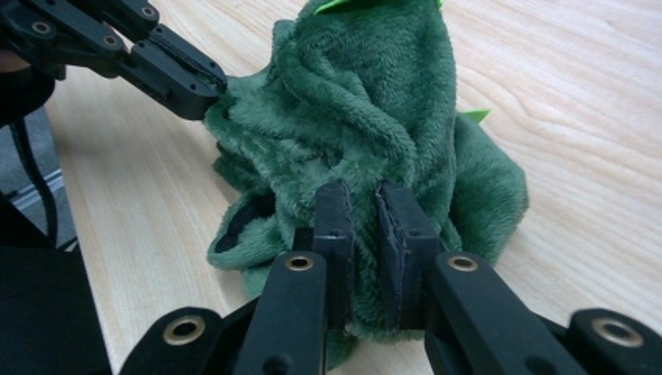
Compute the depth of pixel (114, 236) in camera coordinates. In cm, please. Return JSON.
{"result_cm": 19.6}

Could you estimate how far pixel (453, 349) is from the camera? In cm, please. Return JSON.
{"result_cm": 6.0}

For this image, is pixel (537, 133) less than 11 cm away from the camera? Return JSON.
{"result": false}

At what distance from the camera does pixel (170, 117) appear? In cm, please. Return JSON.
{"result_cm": 25.5}

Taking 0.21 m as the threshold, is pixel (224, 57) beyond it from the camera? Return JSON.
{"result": true}

